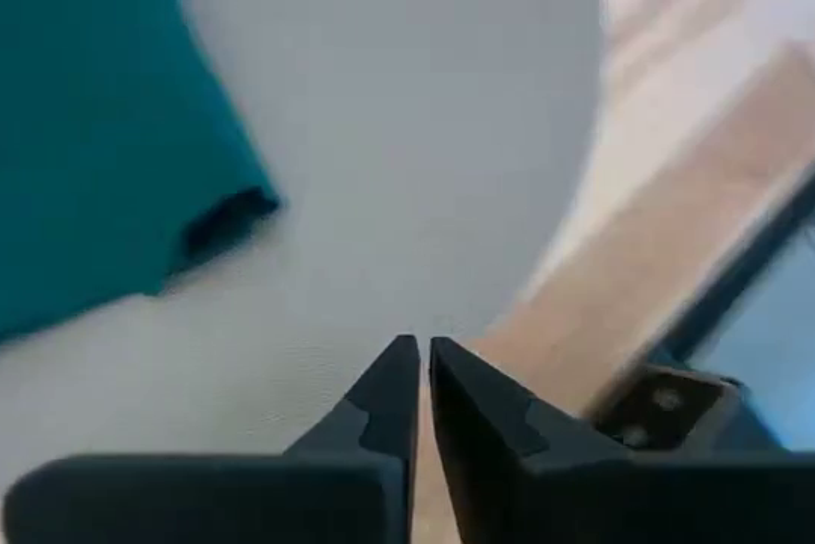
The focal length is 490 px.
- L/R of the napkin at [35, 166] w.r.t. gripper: Left.
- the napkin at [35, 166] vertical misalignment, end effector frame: 0.036 meters up.
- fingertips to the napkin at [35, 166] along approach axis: 0.057 meters.
